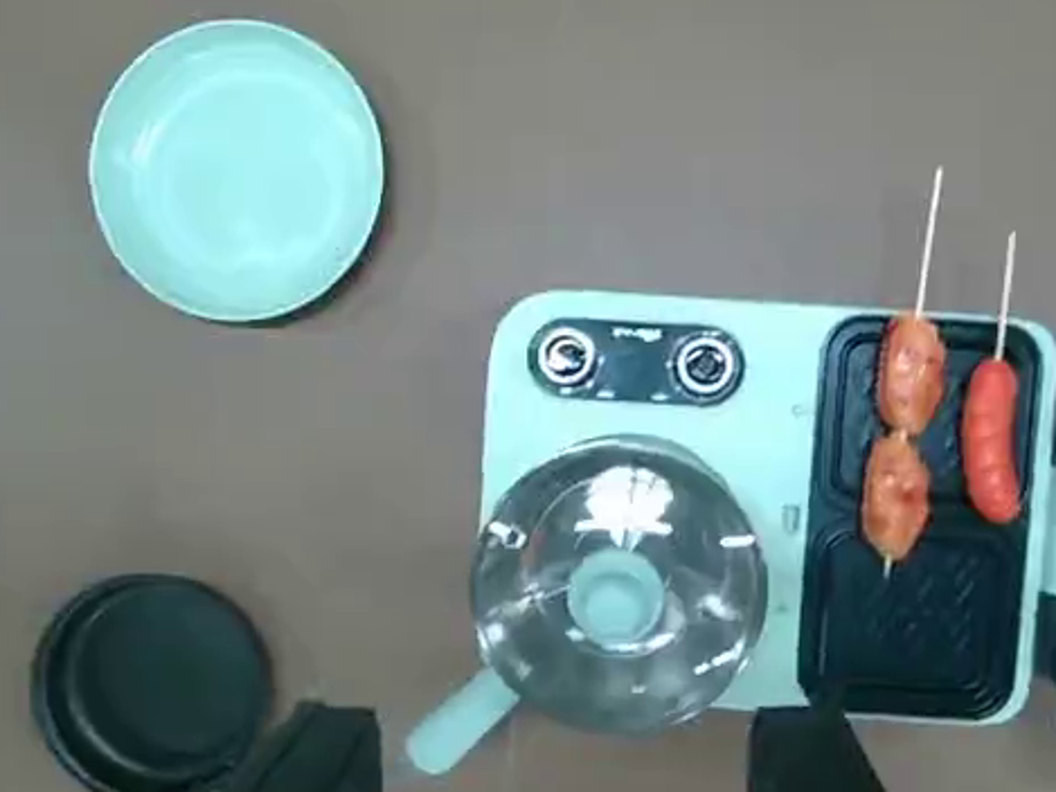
**Question:** In this image, is the plate located at column 237, row 154 narrower than 400 mm? Write 1 for yes and 0 for no.
**Answer:** 1

